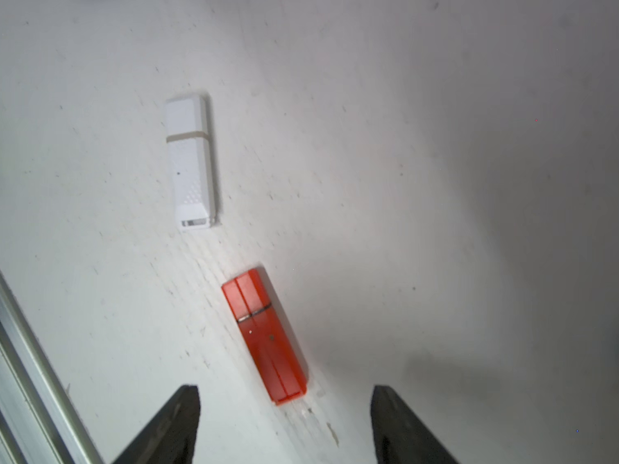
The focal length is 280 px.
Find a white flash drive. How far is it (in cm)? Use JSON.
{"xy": [191, 161], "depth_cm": 11.8}
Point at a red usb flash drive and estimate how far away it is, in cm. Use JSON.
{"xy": [264, 335], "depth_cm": 11.7}
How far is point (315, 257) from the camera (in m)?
0.116
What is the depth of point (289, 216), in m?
0.117
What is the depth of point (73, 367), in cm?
14.2
